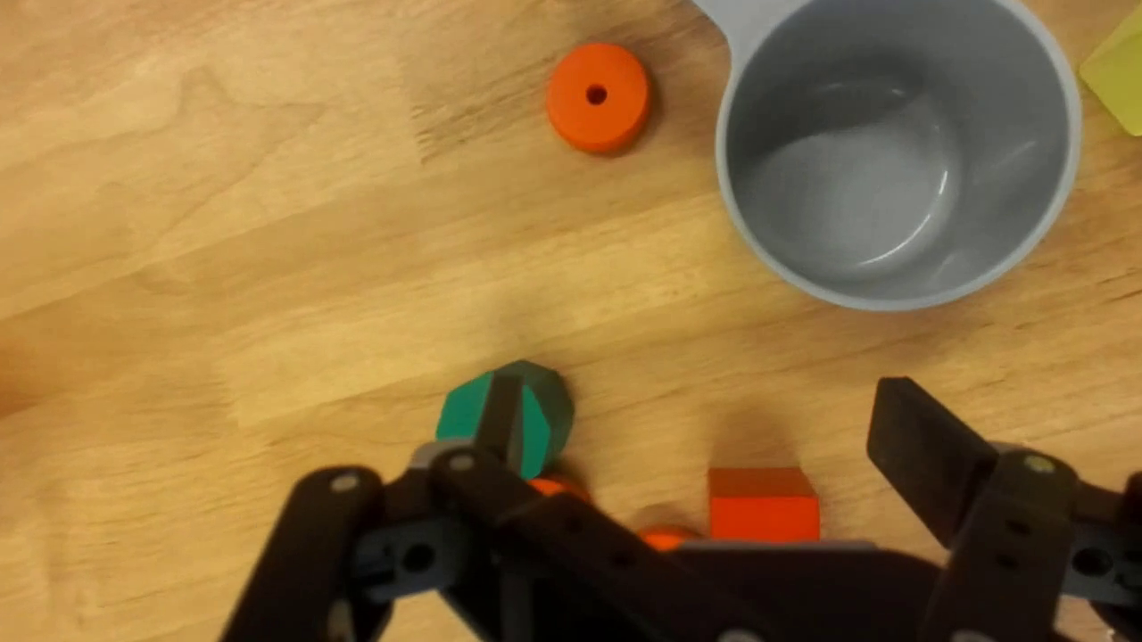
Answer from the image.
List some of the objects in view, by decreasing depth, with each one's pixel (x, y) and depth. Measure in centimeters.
- gray plastic cup: [877, 155]; 21.7 cm
- green octagonal block: [547, 405]; 21.5 cm
- red cube block: [766, 505]; 19.9 cm

